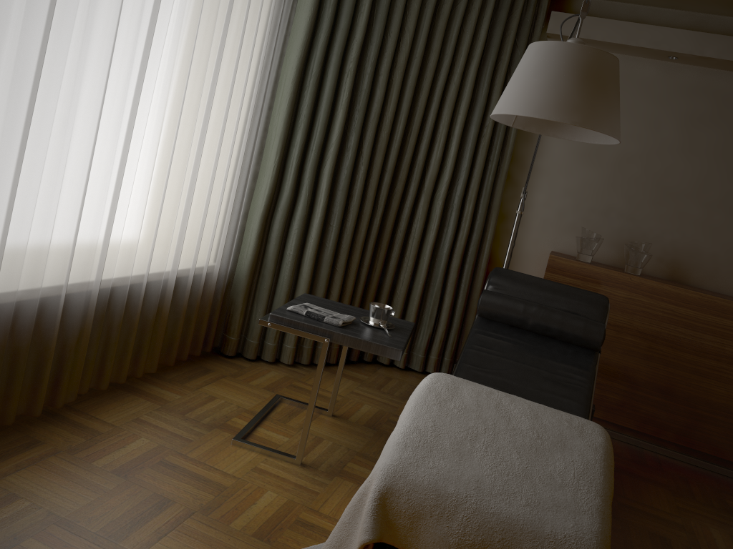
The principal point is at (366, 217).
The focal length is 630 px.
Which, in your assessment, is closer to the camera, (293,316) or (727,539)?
(293,316)

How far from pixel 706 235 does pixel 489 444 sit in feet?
8.46

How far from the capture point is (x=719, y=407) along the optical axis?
130 inches

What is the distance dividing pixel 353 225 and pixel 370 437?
1157 mm

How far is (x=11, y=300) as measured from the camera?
1976 millimetres

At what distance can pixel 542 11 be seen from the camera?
3.79m

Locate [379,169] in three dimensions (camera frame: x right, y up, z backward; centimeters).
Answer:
(7, 27, -348)

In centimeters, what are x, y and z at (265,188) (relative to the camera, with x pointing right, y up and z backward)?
(-51, 15, -322)

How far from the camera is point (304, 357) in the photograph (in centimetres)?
343

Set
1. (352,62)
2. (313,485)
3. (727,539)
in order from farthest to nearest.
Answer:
(352,62) > (727,539) > (313,485)

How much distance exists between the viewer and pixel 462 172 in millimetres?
3739

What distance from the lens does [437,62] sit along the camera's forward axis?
354 centimetres

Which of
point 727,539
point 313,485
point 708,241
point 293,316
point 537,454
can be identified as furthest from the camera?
point 708,241

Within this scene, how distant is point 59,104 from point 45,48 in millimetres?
199

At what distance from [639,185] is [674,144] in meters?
0.31

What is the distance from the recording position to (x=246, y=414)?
2.67 meters

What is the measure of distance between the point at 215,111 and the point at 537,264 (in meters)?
2.26

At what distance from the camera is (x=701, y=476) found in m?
3.21

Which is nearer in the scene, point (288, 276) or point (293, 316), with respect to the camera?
point (293, 316)

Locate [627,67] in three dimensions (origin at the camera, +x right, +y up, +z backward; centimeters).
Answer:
(159, 92, -385)

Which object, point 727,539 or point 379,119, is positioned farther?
point 379,119

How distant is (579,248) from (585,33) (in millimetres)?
1258

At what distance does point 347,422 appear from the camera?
2847 millimetres
